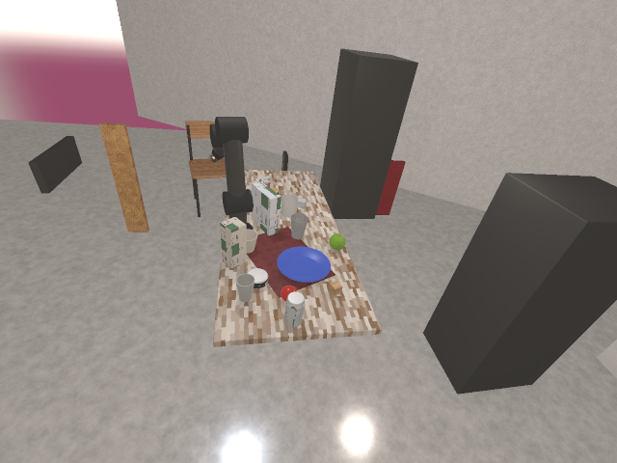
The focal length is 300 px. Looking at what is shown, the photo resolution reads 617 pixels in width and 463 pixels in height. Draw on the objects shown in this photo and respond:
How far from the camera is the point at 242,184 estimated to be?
1284 millimetres

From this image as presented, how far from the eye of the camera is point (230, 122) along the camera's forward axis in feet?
3.86

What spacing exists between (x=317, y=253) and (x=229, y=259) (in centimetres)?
38.2

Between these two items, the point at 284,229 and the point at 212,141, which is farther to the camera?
the point at 284,229

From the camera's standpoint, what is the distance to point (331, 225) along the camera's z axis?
159.0 centimetres

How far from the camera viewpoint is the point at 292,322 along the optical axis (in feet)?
3.33

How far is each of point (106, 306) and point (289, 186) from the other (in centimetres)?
152.6

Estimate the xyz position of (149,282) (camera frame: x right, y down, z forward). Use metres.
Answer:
(-1.218, 0.389, 2.333)

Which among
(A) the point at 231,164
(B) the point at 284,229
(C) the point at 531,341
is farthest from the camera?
(C) the point at 531,341

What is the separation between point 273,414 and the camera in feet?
5.45

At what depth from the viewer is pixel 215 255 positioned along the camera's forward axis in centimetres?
267.6

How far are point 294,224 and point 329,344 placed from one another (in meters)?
1.06

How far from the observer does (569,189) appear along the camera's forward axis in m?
1.42

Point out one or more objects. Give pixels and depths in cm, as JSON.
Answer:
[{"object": "box", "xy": [233, 242], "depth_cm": 116.7}, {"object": "cup", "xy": [245, 290], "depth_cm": 105.9}, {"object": "jar", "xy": [294, 309], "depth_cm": 97.6}]

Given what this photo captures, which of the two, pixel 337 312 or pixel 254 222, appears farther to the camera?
pixel 254 222

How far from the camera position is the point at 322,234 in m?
1.51

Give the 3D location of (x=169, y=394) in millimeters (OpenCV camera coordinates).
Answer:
(-770, 903, 1680)

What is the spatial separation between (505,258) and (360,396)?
3.669 ft
